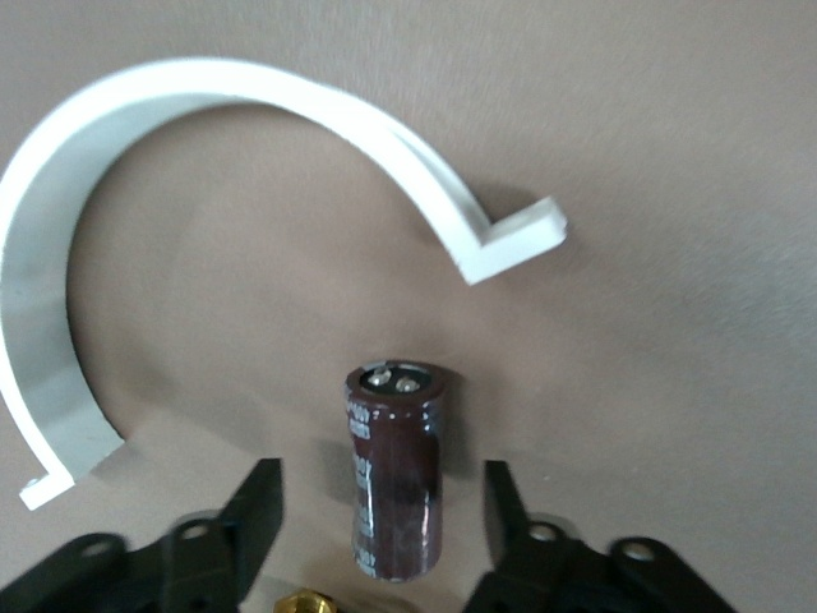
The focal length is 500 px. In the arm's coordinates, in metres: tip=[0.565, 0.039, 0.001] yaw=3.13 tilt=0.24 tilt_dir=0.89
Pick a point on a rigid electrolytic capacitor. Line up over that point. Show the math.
Rigid electrolytic capacitor: at (396, 470)
Going straight down, the gripper lands at: (381, 499)
Offset right in the picture ≈ 0.009 m
Offset up in the picture ≈ 0.024 m
Picture right, in the arm's axes = (cos(yaw), sin(yaw)) = (cos(3.13), sin(3.13)) = (-1.000, 0.012)
Picture up, in the arm's axes = (-sin(yaw), cos(yaw)) = (-0.012, -1.000)
Move = offset right · picture right + offset up · picture up = 0.009 · (-1.000, 0.012) + 0.024 · (-0.012, -1.000) = (-0.009, -0.024) m
New position = tip + move = (0.565, 0.039) + (-0.009, -0.024) = (0.556, 0.015) m
Length of the move = √((-0.009)² + (-0.024)²) = 0.026 m
Already lined up (within 0.02 m)? 0.026 ≥ 0.02, so no
